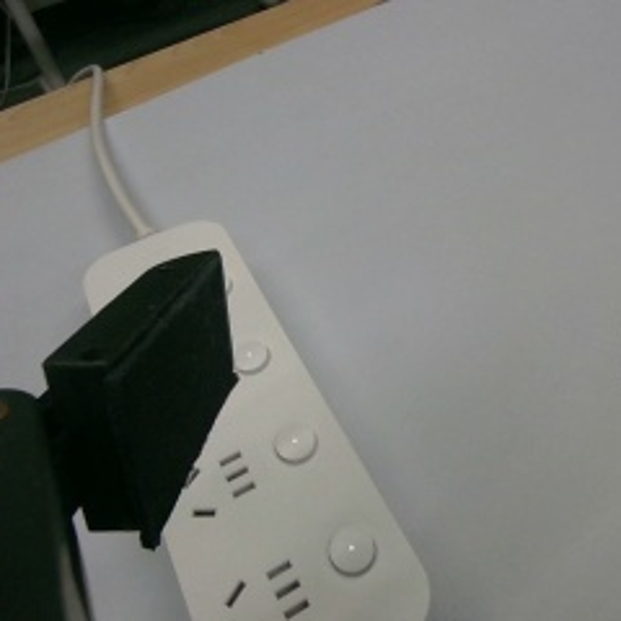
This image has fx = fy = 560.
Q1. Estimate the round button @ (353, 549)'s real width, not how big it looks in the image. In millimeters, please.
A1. ~14 mm.

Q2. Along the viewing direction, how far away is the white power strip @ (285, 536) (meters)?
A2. ~0.179 m.

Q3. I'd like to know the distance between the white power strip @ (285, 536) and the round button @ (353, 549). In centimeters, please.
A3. ~2.2 cm.

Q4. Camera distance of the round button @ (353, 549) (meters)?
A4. ~0.174 m.

